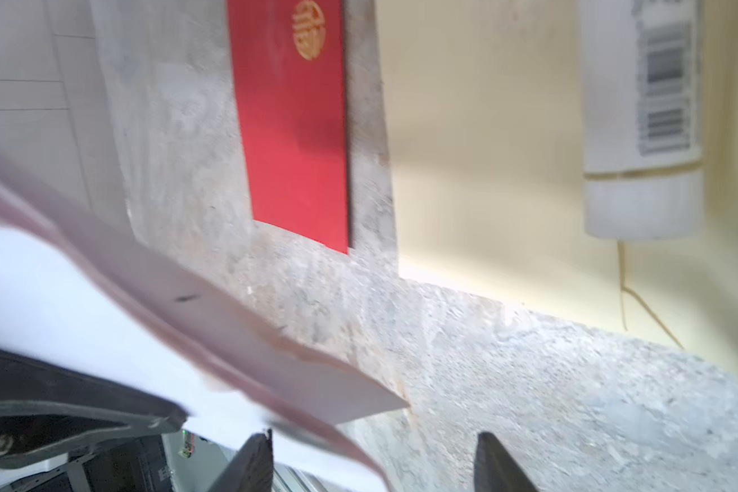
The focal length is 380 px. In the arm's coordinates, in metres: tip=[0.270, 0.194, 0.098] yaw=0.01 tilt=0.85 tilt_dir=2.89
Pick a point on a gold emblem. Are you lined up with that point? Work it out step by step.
Gold emblem: at (309, 25)
Going straight down, the gripper lands at: (518, 332)
Error right in the picture: about -0.124 m
Error up in the picture: about 0.122 m
Picture right, in the arm's axes = (cos(yaw), sin(yaw)) = (cos(0.01), sin(0.01)) = (1.000, 0.010)
Picture up, in the arm's axes = (-sin(yaw), cos(yaw)) = (-0.010, 1.000)
Move = error right * picture right + error up * picture up = -0.124 * (1.000, 0.010) + 0.122 * (-0.010, 1.000) = (-0.125, 0.121) m
New position = tip + move = (0.270, 0.194) + (-0.125, 0.121) = (0.145, 0.315) m
Distance to move = sqrt((-0.125)^2 + 0.121^2) = 0.174 m
Lined up (within 0.02 m)? 0.174 >= 0.02, so no
